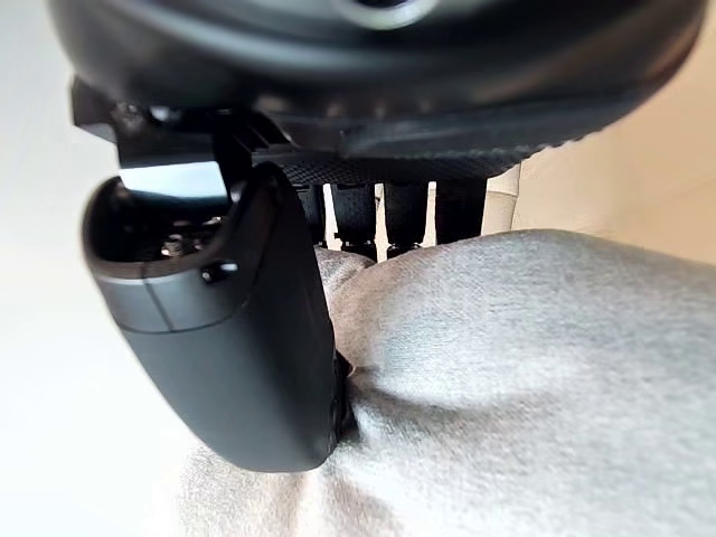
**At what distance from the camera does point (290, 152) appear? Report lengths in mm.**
82 mm

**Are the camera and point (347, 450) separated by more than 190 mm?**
No

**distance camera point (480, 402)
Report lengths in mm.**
78 mm

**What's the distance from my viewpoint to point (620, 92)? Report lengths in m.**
0.051 m

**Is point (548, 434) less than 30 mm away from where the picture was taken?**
No

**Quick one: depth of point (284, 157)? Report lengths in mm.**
84 mm

